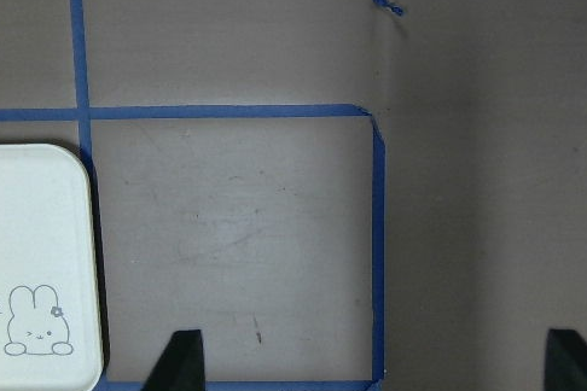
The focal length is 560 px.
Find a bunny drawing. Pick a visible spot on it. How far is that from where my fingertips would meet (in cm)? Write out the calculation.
Where the fingertips would meet: at (379, 340), depth ~ 16.0 cm
Bunny drawing: at (39, 331), depth ~ 47.9 cm
Forward = object depth - fingertip depth = 47.9 - 16.0 = 31.9 cm
Right of the fingertips ~ -26.7 cm
Down from the fingertips ~ 10.7 cm
Straight-line distance = sqrt(forward**2 + right**2 + down**2) = sqrt(31.9**2 + (-26.7)**2 + 10.7**2) = 43.0 cm
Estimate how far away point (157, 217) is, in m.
0.467
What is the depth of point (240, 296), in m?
0.476
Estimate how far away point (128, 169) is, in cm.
46.2
